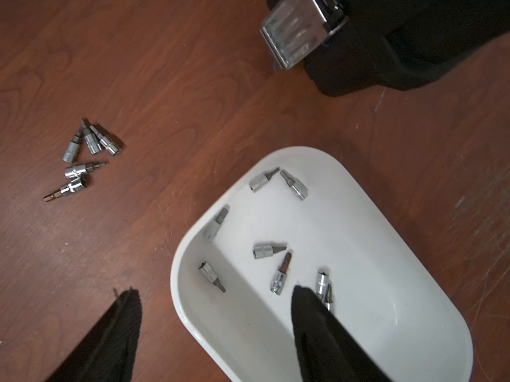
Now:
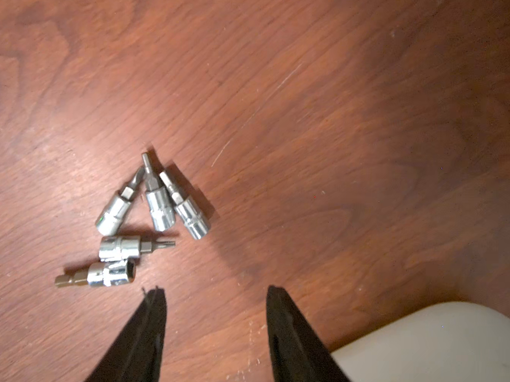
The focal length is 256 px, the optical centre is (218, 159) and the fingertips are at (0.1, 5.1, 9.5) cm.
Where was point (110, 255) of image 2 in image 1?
[71, 174]
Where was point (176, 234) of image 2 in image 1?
[106, 161]
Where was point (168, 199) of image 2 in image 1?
[95, 137]
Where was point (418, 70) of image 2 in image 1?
[202, 55]
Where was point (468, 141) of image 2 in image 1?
[239, 81]
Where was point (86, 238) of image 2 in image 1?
[58, 172]
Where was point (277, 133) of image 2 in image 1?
[145, 97]
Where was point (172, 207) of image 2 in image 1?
[98, 141]
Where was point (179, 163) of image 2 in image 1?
[100, 122]
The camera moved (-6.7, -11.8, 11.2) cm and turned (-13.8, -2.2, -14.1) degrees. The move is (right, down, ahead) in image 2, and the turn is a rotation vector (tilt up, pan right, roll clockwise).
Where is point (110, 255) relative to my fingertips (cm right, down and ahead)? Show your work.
In image 1: (71, 174)
Lens distortion: small
Corrected for the turn = (71, 174) rotated by (13.8, 2.2, 14.1) degrees = (88, 77)
Disparity in y = 77 - 255 = -178 px
Pixels from centre = 77 - 159 = -82 px
Depth = (focal length × move down - pixels from centre × move ahead) / disparity = (256 × (-11.8) - (-82) × 11.2) / (-178) = (-3020.8 - (-918.4)) / (-178) = -2102.4 / (-178) = 11.8 cm
Right of the camera ≈ -5.0 cm
Down from the camera ≈ 4.1 cm
Offset = (right, down, depth) - fingertips = (-5.0, 4.1, 11.8) - (0.1, 5.1, 9.5) = (-5.1, -1.0, 2.3) cm
Would closing now pinch that exact spot? no
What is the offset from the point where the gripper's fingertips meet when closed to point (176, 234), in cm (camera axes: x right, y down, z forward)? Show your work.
In image 1: (106, 161)
Lens distortion: small
Corrected for the turn = (106, 161) rotated by (13.8, 2.2, 14.1) degrees = (124, 72)
Disparity in y = 72 - 234 = -162 px
Pixels from centre = 72 - 159 = -87 px
Depth = (focal length × move down - pixels from centre × move ahead) / disparity = (256 × (-11.8) - (-87) × 11.2) / (-162) = (-3020.8 - (-974.4)) / (-162) = -2046.4 / (-162) = 12.6 cm
Right of the camera ≈ -2.1 cm
Down from the camera ≈ 3.5 cm
Offset = (right, down, depth) - fingertips = (-2.1, 3.5, 12.6) - (0.1, 5.1, 9.5) = (-2.2, -1.6, 3.1) cm
Would closing now pinch that exact spot? no
